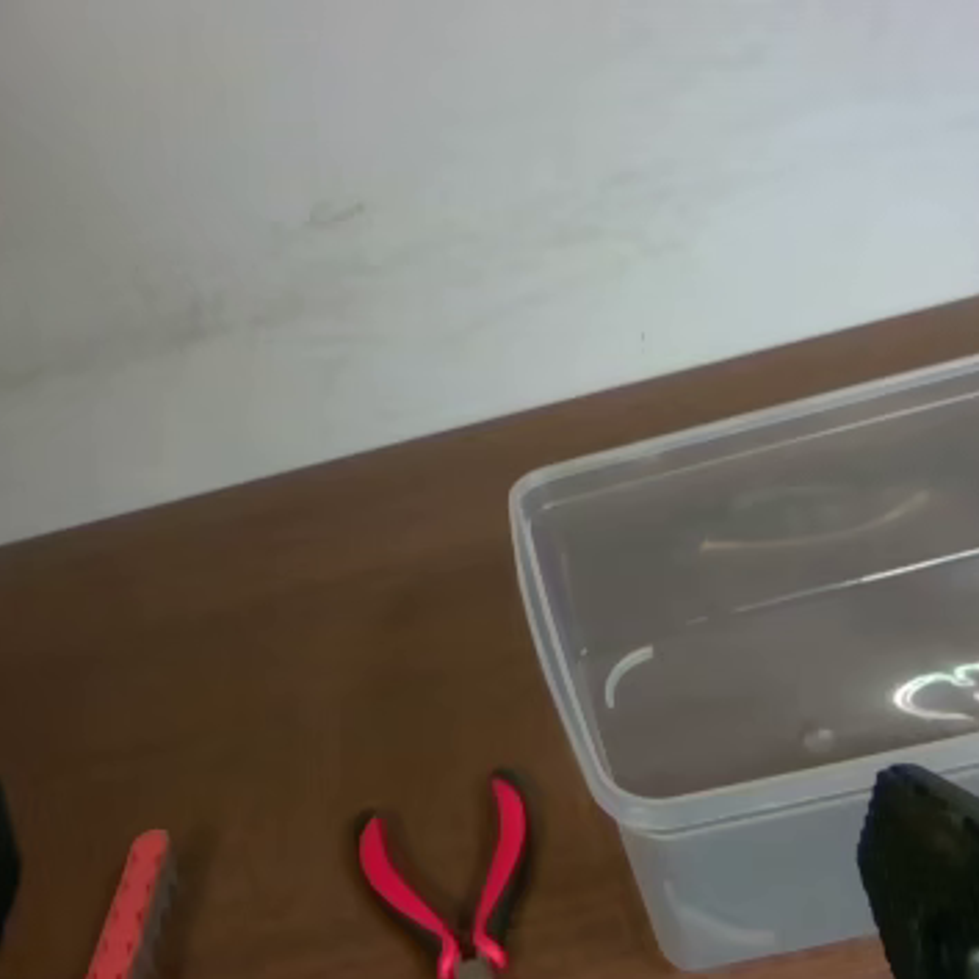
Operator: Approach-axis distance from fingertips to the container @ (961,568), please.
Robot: 0.289 m
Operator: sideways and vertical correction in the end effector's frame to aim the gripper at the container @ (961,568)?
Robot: 0.240 m right, 0.139 m down
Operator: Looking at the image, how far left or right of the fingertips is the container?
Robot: 0.240 m right
